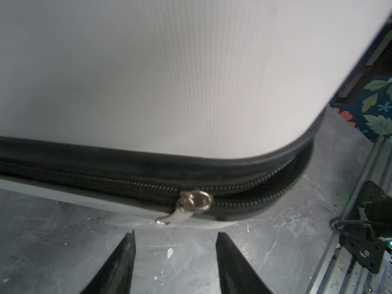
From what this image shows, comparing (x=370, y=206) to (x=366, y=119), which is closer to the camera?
(x=370, y=206)

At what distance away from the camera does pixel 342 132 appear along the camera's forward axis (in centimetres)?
54.4

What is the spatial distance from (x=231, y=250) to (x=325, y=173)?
1.577ft

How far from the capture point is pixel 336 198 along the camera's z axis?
1.365ft

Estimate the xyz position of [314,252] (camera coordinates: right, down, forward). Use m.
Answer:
(0.222, 0.187, 0.336)

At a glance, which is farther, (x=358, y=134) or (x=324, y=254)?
(x=358, y=134)

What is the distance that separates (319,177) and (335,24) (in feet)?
1.551

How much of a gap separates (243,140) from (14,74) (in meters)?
0.088

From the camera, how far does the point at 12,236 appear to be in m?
0.203

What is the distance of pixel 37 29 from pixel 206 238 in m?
0.307

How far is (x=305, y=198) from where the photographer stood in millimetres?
389

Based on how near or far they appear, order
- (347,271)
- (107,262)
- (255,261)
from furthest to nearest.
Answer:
1. (347,271)
2. (255,261)
3. (107,262)

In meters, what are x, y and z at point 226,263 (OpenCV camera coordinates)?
(0.013, 0.047, 0.073)

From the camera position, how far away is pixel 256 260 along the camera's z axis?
294 mm

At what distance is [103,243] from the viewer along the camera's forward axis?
233mm

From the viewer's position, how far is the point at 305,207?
0.378 metres

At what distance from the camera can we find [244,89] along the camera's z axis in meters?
0.052
